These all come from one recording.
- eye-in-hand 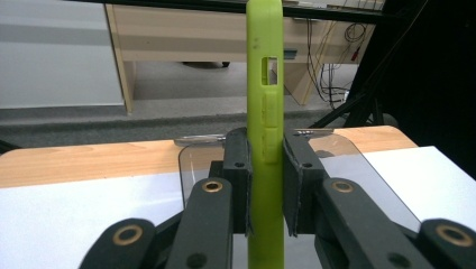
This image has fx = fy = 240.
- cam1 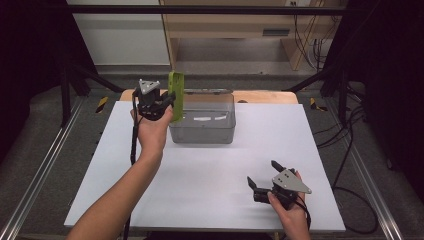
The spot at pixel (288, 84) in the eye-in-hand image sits 192.3 centimetres from the camera.
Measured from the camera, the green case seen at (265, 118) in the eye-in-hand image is 9.4 centimetres away.
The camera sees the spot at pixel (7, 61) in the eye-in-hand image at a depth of 110.5 centimetres.
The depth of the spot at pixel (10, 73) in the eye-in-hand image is 114.4 centimetres.
